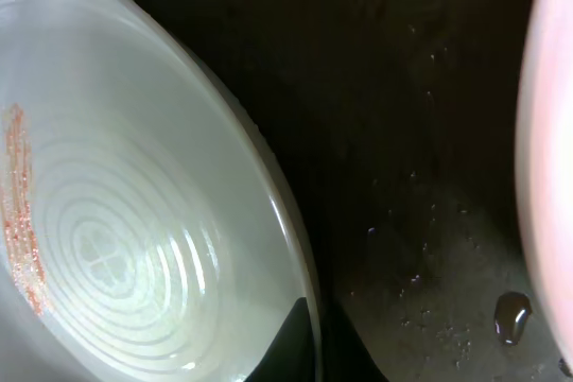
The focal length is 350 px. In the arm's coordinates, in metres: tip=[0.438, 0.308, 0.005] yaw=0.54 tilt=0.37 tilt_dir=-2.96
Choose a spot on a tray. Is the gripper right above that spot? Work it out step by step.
Tray: pixel (427, 191)
Going straight down, the gripper lands at: (325, 300)
Offset right in the picture ≈ 0.026 m
Offset up in the picture ≈ 0.037 m
Picture right, in the arm's axes = (cos(yaw), sin(yaw)) = (cos(0.54), sin(0.54)) = (0.858, 0.514)
Picture up, in the arm's axes = (-sin(yaw), cos(yaw)) = (-0.514, 0.858)
Move = offset right · picture right + offset up · picture up = 0.026 · (0.858, 0.514) + 0.037 · (-0.514, 0.858) = (0.003, 0.045) m
Target = tip + move = (0.438, 0.308) + (0.003, 0.045) = (0.441, 0.353) m
Distance to move = √(0.003² + 0.045²) = 0.045 m
Lined up (within 0.02 m)? 0.045 ≥ 0.02, so no
